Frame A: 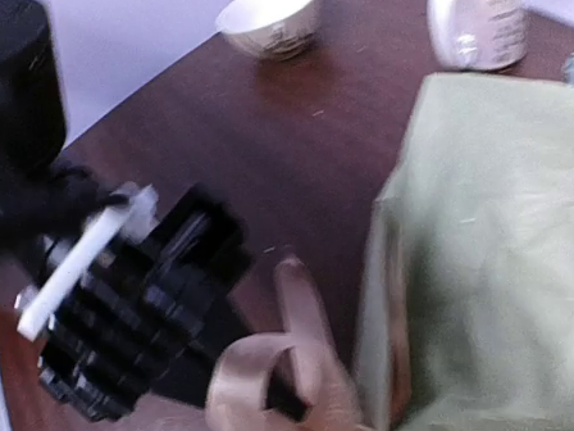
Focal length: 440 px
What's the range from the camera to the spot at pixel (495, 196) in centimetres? Around 20cm
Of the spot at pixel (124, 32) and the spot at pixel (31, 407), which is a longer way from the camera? The spot at pixel (124, 32)
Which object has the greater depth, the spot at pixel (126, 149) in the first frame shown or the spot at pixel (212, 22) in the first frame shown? The spot at pixel (212, 22) in the first frame shown
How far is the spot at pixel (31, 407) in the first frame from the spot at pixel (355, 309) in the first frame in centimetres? Around 29cm
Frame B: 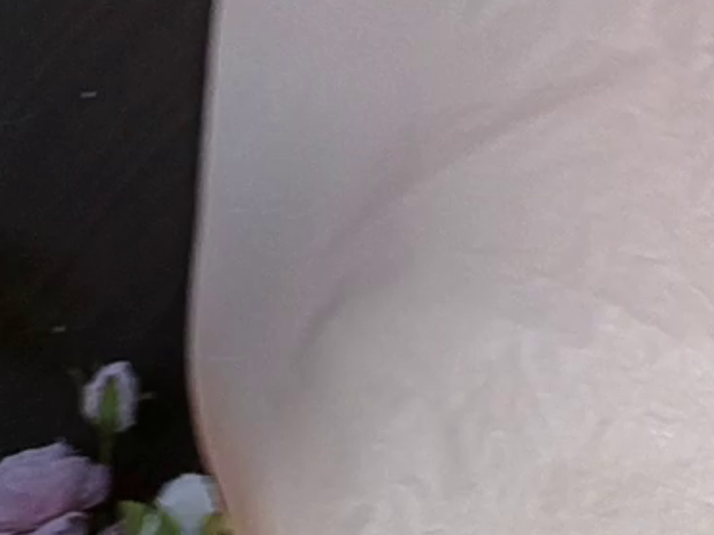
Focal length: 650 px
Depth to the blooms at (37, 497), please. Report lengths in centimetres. Around 23cm
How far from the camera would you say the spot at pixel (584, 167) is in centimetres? Around 26cm
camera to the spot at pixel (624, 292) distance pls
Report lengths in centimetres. Around 24cm
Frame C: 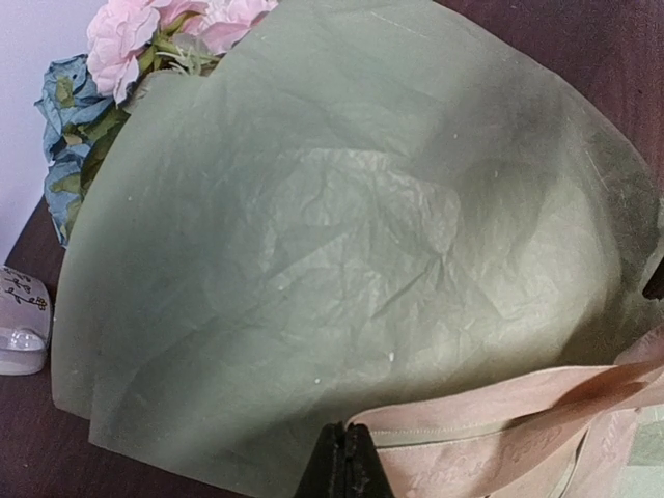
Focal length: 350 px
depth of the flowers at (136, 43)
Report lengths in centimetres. Around 12cm
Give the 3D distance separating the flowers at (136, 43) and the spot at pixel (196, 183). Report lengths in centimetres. Around 9cm
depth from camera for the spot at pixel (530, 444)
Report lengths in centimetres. Around 11cm
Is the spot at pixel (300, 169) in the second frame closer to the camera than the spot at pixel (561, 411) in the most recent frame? No
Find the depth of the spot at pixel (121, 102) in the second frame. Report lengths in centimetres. Around 32cm
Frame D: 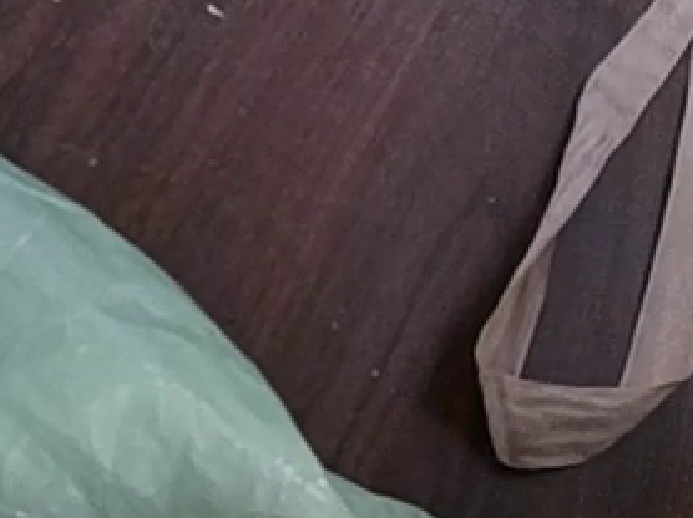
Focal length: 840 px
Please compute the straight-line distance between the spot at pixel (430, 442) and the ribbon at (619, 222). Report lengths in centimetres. Around 13cm
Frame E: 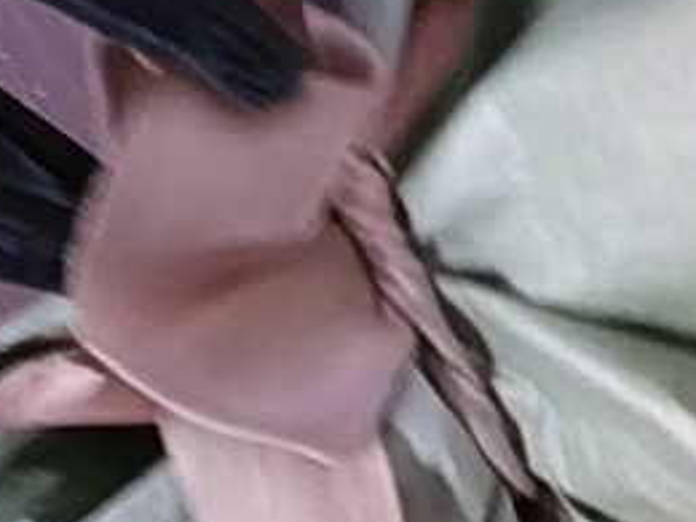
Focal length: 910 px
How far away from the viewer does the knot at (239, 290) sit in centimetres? Around 10cm
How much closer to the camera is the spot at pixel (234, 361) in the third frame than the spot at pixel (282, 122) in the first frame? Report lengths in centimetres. 31cm
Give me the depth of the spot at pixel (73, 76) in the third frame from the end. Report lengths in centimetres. Around 16cm
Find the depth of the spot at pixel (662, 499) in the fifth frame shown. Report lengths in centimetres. Around 9cm
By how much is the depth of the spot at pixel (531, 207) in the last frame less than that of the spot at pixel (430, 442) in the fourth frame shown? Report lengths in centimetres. 13cm
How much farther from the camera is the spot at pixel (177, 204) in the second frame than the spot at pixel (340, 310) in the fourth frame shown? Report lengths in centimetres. 7cm
